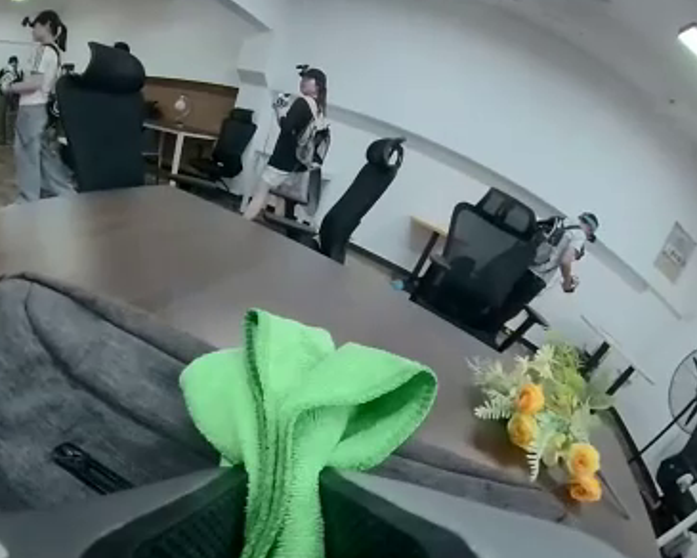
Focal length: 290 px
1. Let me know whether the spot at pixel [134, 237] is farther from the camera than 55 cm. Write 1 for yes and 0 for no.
0
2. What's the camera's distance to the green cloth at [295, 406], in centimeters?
9.1 cm
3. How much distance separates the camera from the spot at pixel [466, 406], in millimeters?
334 mm
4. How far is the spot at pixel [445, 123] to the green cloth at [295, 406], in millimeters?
3321 mm
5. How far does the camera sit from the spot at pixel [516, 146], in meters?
2.695 m
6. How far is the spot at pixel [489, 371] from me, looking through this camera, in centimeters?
40.4 cm
